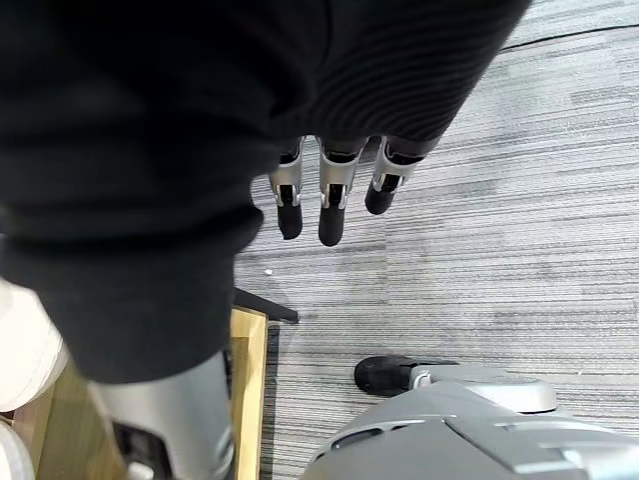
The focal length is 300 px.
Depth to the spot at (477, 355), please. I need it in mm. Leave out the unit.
470
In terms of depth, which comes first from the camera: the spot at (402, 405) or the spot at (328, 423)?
spot at (402, 405)
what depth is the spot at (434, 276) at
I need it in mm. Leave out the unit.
519
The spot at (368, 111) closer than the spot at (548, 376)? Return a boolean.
True
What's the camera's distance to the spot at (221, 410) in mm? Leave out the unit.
63
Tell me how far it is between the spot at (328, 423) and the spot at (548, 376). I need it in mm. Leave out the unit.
346
